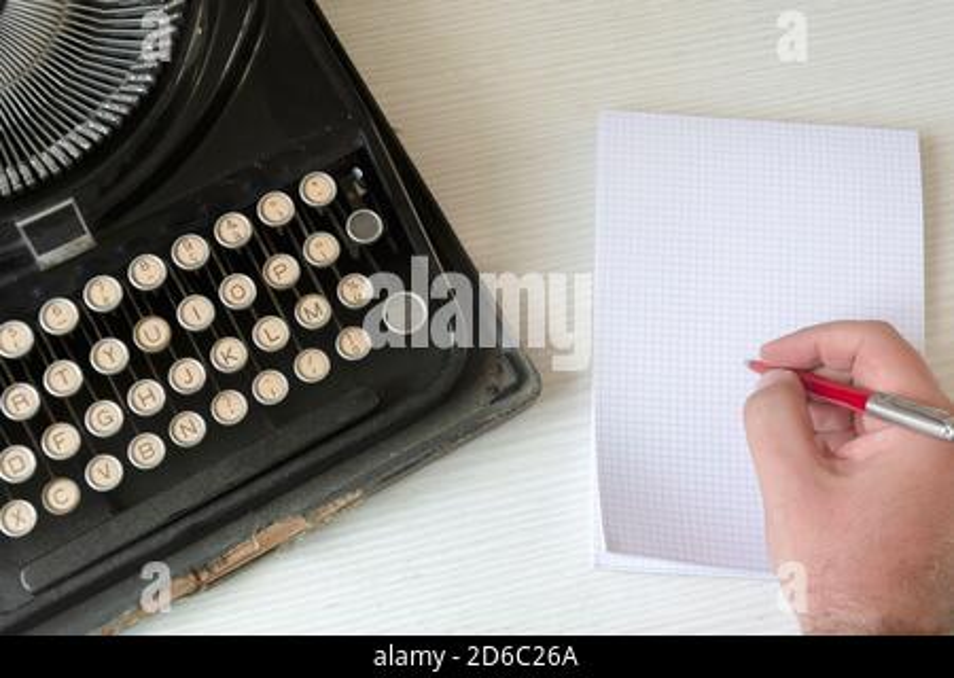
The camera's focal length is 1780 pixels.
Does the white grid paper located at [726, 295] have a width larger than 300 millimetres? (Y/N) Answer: N
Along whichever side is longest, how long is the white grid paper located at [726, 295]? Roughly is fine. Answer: 22 centimetres
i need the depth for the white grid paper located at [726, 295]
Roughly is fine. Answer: 82 centimetres
